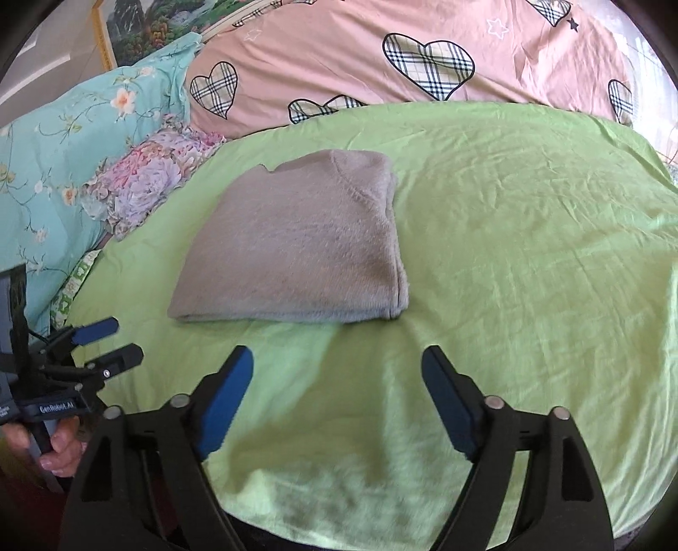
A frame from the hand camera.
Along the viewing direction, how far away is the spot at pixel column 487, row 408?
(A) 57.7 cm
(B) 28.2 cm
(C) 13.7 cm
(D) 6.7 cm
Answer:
D
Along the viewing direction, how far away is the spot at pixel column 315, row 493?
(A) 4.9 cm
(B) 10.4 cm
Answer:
B
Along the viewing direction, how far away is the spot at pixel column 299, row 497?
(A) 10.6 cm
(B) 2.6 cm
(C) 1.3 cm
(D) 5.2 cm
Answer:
A
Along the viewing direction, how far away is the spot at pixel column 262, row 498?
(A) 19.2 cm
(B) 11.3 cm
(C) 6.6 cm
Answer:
B
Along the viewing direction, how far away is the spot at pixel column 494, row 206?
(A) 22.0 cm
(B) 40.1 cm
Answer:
A
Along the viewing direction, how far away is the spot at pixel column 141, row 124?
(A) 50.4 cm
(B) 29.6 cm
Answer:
A
